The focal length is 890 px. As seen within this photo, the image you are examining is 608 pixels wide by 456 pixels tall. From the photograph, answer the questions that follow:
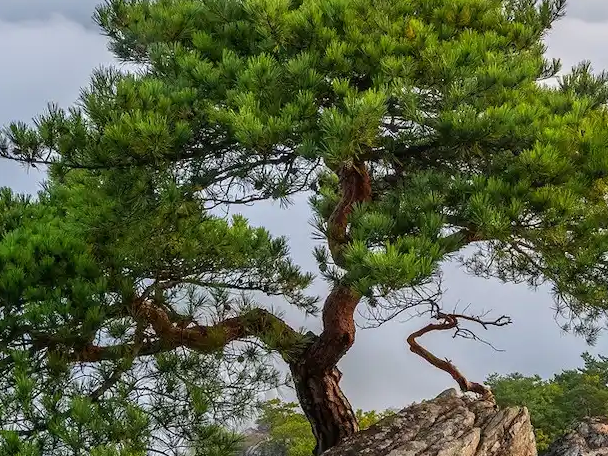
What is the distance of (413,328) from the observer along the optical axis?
10.9 meters

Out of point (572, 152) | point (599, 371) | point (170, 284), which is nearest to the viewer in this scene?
point (572, 152)

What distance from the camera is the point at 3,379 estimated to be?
8.34 m

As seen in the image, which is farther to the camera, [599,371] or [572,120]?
[599,371]

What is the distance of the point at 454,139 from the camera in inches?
330

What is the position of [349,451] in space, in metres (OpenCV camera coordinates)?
(0.49, 2.43, 9.65)

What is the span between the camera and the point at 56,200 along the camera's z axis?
397 inches

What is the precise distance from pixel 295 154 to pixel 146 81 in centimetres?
144

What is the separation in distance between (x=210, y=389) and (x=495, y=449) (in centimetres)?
320

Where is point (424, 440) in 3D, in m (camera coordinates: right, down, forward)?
(1.29, 2.29, 9.45)

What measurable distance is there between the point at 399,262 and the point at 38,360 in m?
3.61

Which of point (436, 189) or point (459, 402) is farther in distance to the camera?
point (459, 402)

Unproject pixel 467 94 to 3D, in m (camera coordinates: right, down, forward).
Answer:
(1.55, -1.27, 8.42)

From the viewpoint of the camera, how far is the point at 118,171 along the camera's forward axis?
28.9ft

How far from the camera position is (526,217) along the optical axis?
819 centimetres

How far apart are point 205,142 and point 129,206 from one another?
0.98 metres

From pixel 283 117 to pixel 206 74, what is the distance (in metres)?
1.09

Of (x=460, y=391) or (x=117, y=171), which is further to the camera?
(x=460, y=391)

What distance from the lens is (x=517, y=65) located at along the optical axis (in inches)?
348

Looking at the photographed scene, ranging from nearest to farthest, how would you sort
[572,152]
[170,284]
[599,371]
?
[572,152] < [170,284] < [599,371]

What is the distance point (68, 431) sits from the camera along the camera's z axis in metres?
7.72

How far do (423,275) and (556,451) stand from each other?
280 centimetres

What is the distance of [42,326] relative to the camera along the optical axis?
8.50 meters
